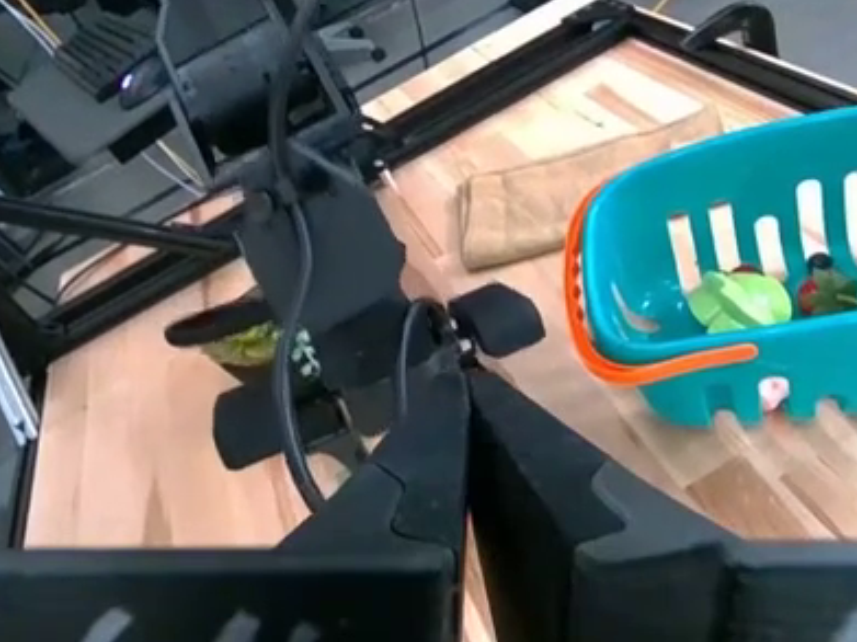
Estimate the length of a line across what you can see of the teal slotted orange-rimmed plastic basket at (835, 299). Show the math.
Physical size ~ 17.2 cm
Edges: (807, 116), (853, 413)
Size in pixels = sqrt((853 - 807)**2 + (413 - 116)**2) = 301 px
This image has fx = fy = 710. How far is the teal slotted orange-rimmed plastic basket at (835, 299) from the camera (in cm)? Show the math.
Depth = focal length * physical size / size in pixels = 710 * 17.2 / 301 = 40.6 cm
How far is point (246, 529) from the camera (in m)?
0.50
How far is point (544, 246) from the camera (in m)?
0.58
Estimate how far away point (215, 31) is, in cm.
32.4
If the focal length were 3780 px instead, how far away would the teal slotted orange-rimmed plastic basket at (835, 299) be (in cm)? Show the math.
Depth = focal length * physical size / size in pixels = 3780 * 17.2 / 301 = 216.0 cm
